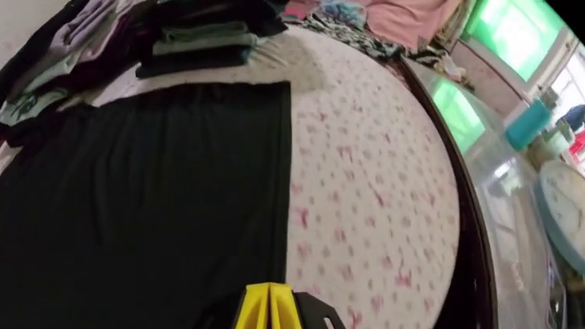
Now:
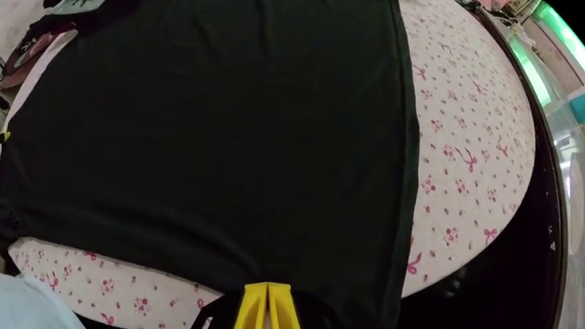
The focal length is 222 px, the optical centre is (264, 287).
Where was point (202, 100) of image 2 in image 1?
[93, 303]
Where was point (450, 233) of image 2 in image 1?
out of view
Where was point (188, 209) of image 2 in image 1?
out of view
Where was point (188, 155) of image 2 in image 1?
out of view
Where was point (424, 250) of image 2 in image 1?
out of view
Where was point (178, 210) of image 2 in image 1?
out of view
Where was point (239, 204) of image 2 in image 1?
out of view
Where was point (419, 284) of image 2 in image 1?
out of view
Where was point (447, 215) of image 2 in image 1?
out of view
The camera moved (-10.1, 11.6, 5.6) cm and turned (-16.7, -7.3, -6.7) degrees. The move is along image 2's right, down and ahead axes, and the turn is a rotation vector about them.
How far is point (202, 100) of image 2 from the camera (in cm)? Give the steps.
Same point in image 1: (93, 303)
Lens distortion: too large to triangulate
Depth: about 16.8 cm
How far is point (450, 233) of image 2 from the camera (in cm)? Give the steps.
Same point in image 1: out of view, so can't triangulate
Depth: about 15.7 cm
